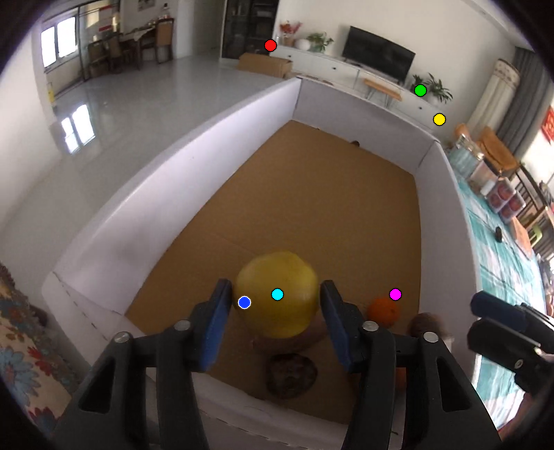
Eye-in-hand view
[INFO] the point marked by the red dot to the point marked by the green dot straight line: 2027 mm.
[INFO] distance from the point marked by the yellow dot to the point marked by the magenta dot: 2966 mm.
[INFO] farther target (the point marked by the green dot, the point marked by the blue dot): The point marked by the green dot.
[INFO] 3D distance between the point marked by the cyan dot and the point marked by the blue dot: 15 mm.
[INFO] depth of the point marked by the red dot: 2057 mm.
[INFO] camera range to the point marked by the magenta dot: 211 mm.
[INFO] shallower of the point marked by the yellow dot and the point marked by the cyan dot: The point marked by the cyan dot.
